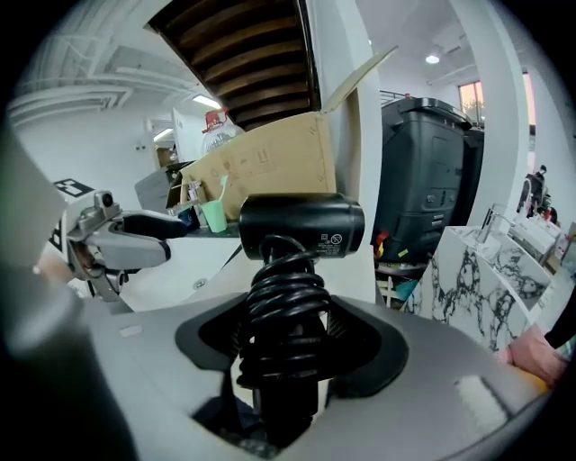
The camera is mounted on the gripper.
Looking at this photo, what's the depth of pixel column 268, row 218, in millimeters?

about 117 mm

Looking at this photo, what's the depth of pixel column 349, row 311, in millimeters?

about 74 mm

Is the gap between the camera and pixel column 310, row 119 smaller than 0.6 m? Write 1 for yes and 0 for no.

1

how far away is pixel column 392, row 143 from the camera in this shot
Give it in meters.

about 0.518 m

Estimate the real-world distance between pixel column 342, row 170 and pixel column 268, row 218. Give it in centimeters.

about 90.4 cm

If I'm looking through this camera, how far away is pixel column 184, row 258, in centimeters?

about 31.2 cm

